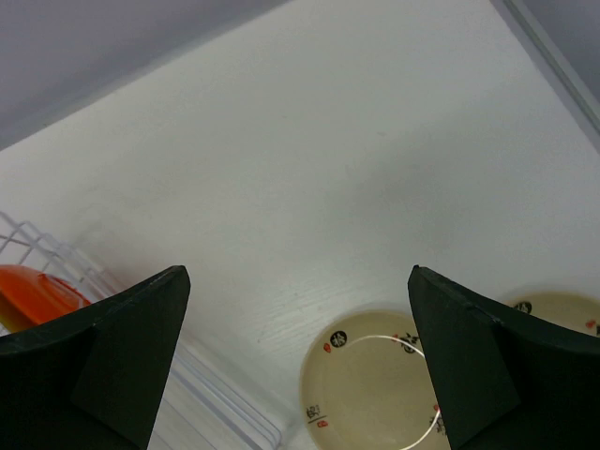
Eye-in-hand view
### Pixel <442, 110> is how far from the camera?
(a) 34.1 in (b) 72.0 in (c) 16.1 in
c

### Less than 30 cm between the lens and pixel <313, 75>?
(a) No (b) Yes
a

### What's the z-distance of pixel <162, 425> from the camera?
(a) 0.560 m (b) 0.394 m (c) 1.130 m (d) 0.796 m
b

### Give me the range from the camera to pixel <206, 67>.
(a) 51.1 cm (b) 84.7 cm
a

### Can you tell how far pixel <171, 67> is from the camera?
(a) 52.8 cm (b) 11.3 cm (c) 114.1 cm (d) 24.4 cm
a

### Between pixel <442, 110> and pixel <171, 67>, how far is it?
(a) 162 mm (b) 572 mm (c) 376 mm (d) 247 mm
c

